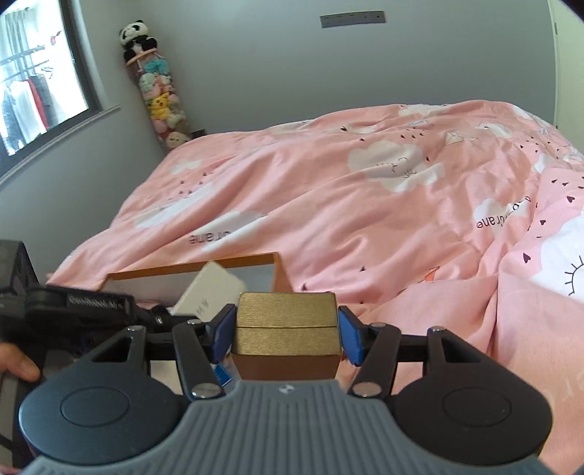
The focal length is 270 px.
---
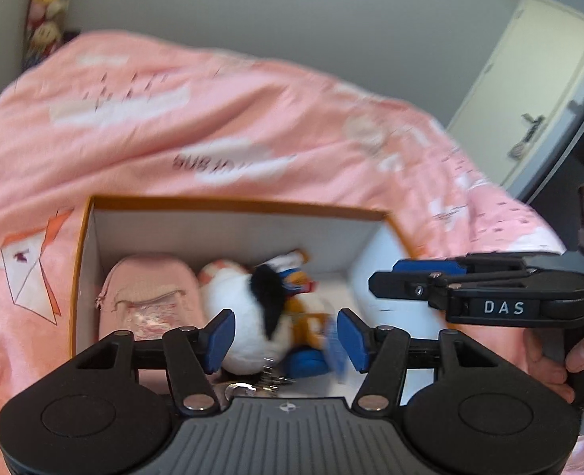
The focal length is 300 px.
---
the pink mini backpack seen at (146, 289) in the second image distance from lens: 21 cm.
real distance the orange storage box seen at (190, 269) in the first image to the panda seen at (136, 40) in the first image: 206 cm.
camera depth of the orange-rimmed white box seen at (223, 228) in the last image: 25 cm.
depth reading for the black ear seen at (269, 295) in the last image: 21 cm.
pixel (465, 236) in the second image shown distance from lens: 57 cm.
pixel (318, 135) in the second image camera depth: 49 cm.
